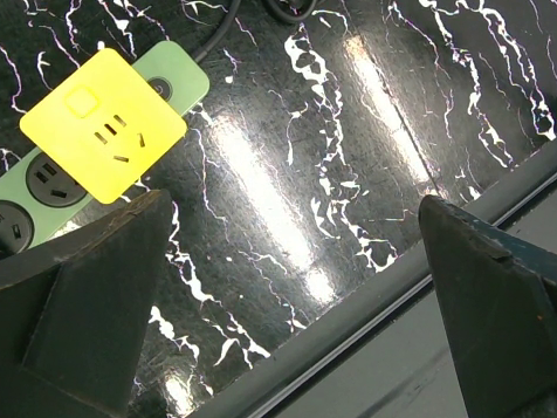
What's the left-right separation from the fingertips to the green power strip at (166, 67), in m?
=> Left by 0.087 meters.
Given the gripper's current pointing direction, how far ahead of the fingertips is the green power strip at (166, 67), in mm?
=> Approximately 149 millimeters.
